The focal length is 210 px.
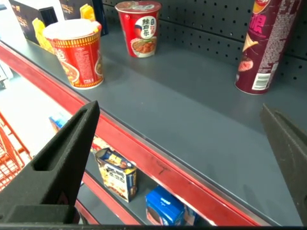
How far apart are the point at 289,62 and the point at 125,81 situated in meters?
0.366

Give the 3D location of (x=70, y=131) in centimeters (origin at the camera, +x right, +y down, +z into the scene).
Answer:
(-3.9, 0.8, 10.2)

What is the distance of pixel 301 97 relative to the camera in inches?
16.24

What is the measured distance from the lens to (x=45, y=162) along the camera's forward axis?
8.7 cm

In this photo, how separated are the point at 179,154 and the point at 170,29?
410 millimetres

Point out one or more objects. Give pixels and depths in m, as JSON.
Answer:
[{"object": "grey shelf", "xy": [205, 121], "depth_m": 0.376}]

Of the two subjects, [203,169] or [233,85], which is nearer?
[203,169]

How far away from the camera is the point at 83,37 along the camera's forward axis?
37.3 centimetres

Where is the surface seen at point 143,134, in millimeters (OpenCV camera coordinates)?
(-17, 33, 356)

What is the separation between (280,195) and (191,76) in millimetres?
296

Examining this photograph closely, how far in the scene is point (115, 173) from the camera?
23.87 inches

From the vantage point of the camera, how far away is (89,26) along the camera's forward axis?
40.1cm

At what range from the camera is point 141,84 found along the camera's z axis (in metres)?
0.465

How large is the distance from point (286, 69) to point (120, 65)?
386 millimetres

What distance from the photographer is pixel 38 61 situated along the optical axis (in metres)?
0.537

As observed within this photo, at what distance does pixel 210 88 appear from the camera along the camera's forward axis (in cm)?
44.4

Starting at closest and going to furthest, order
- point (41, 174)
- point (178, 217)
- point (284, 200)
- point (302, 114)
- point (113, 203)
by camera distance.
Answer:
1. point (41, 174)
2. point (284, 200)
3. point (302, 114)
4. point (178, 217)
5. point (113, 203)

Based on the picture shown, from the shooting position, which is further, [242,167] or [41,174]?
[242,167]
